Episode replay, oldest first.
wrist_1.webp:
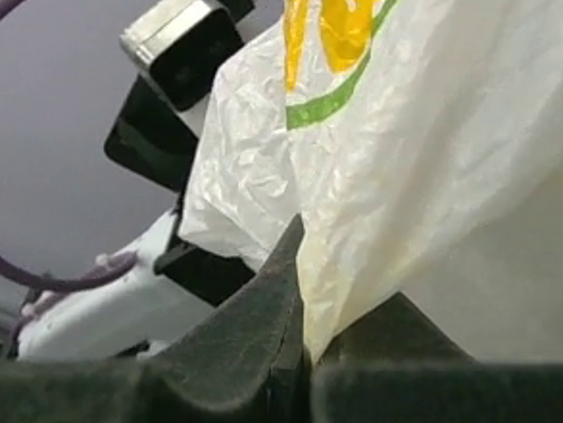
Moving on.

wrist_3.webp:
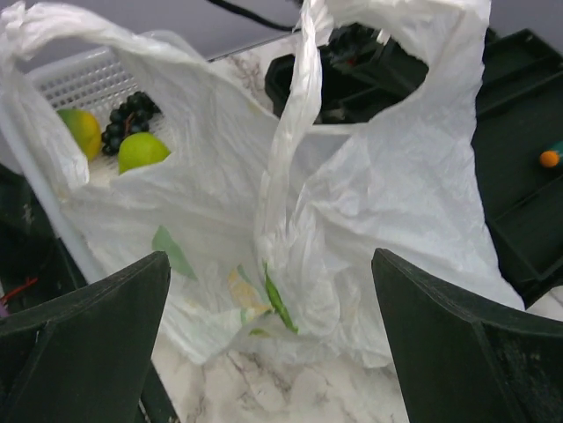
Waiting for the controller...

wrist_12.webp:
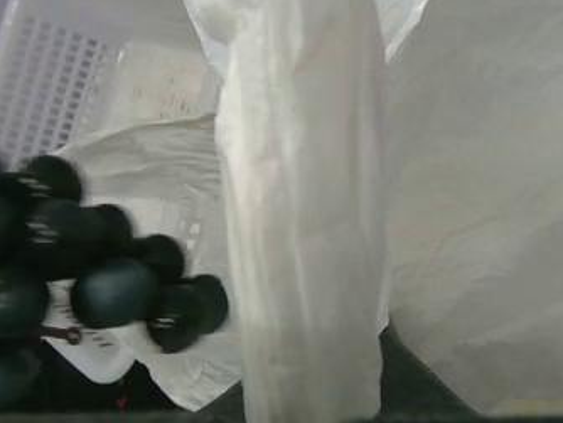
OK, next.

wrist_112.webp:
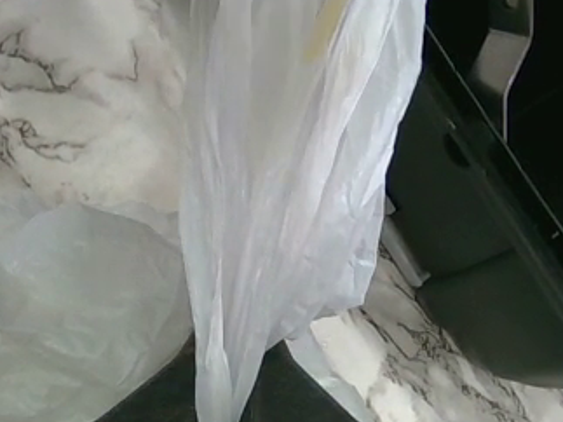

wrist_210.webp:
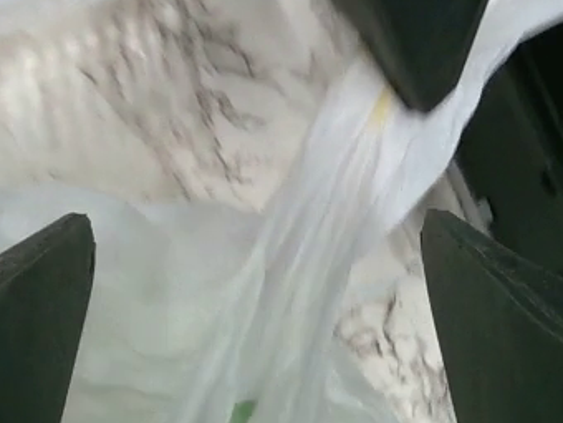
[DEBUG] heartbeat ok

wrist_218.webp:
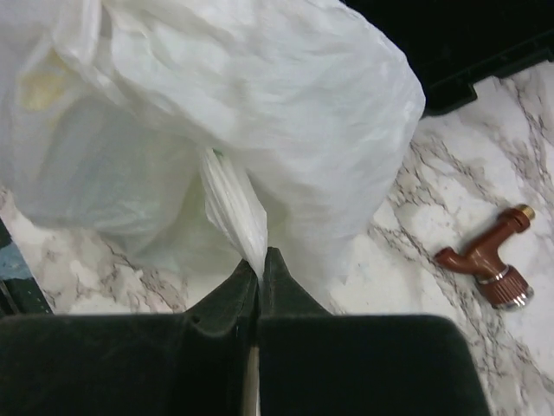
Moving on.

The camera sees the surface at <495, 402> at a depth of 33.2 centimetres.
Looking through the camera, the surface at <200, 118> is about 12.8 centimetres away.
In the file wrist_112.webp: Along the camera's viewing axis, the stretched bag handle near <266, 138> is 9.6 centimetres out.
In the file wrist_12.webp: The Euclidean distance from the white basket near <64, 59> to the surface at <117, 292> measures 53.3 centimetres.
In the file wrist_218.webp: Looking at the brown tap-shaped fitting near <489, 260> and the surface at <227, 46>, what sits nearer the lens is the surface at <227, 46>.
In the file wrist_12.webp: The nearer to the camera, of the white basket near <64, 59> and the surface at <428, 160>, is the surface at <428, 160>.
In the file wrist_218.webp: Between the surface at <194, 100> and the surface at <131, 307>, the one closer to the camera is the surface at <194, 100>.
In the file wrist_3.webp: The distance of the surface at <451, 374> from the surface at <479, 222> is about 18.6 centimetres.
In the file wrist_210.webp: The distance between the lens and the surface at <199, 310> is 29.9 centimetres.
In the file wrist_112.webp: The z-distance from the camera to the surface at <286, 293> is 10.3 centimetres.
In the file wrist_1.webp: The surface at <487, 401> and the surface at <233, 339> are 5.8 centimetres apart.
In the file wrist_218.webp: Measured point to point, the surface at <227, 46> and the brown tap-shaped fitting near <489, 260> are 30.6 centimetres apart.
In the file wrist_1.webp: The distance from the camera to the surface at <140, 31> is 30.7 centimetres.
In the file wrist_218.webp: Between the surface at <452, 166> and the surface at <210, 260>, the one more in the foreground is the surface at <210, 260>.
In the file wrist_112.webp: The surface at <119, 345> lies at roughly 21.7 centimetres from the camera.
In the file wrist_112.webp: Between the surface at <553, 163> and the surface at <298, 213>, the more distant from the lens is the surface at <553, 163>.
